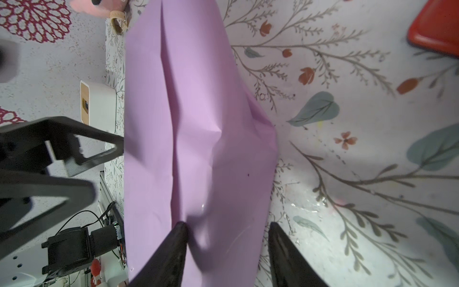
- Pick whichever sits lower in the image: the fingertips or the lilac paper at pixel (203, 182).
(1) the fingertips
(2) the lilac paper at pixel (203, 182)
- 1
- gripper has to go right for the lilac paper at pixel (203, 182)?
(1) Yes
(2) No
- 2
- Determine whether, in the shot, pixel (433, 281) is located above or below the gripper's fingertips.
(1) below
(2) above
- 1
